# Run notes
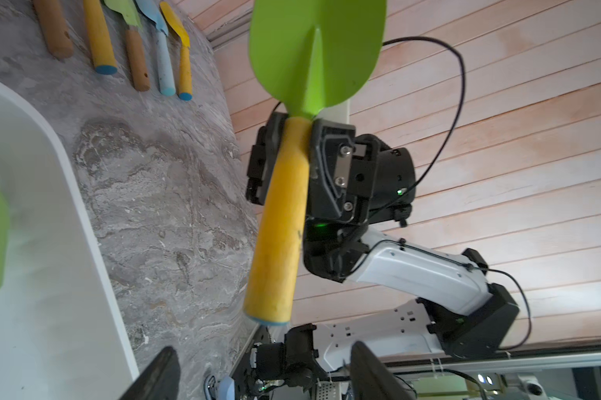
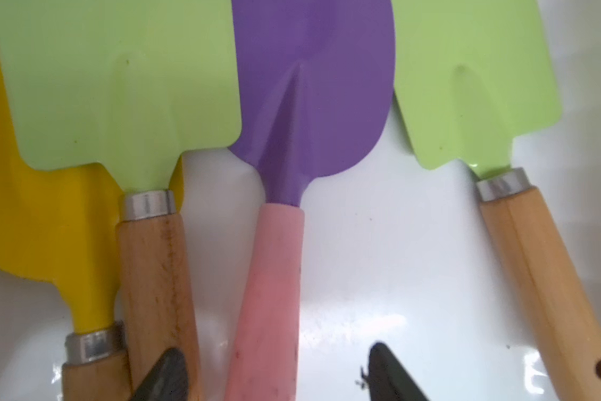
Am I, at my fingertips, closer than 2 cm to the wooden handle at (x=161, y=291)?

No

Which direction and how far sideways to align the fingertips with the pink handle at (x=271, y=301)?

0.2 cm left

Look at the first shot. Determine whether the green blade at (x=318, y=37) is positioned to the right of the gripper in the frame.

Yes

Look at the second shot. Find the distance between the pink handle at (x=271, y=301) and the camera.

About 12.0 cm

